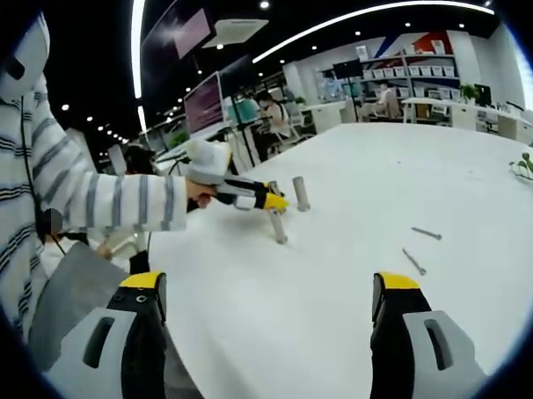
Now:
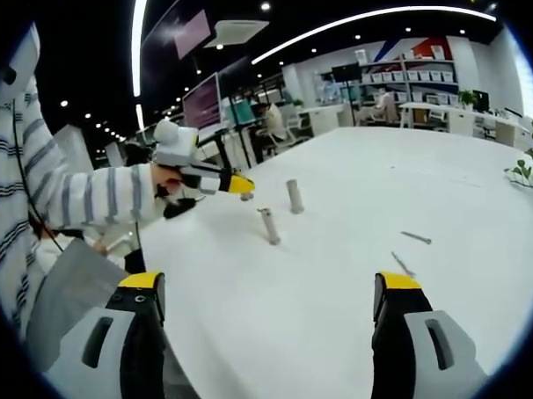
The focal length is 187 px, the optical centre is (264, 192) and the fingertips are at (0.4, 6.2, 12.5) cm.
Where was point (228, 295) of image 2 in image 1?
[234, 296]
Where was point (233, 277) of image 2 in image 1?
[240, 277]
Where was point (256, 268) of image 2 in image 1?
[263, 268]
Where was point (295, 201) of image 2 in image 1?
[301, 199]
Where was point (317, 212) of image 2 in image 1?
[323, 209]
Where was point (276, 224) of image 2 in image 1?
[283, 222]
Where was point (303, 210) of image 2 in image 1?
[310, 208]
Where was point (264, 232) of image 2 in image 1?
[271, 231]
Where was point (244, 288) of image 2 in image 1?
[250, 289]
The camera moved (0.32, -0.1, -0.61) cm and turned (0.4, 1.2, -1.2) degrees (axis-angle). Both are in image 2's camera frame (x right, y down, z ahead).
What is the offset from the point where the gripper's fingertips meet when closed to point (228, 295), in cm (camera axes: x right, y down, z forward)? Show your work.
Same point in image 1: (234, 296)
Lens distortion: too large to triangulate
Depth ≈ 22.1 cm
Right of the camera ≈ -4.9 cm
Down from the camera ≈ 13.9 cm
Offset = (right, down, depth) − fingertips = (-4.9, 13.9, 22.1) − (0.4, 6.2, 12.5) = (-5.3, 7.7, 9.6) cm
Between the fingers? no
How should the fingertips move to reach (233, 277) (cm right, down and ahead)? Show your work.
Same point in image 1: (240, 277)
Lens distortion: small
Corrected for the turn = (240, 277) rotated by (-0.4, -1.2, 1.2) degrees = (234, 278)
Disparity in x = 234 − 233 = 1 px, too small to triangulate
Depth ≈ 25.2 cm
Right of the camera ≈ -4.6 cm
Down from the camera ≈ 12.4 cm
Offset = (right, down, depth) − fingertips = (-4.6, 12.4, 25.2) − (0.4, 6.2, 12.5) = (-5.0, 6.2, 12.7) cm
Between the fingers? no
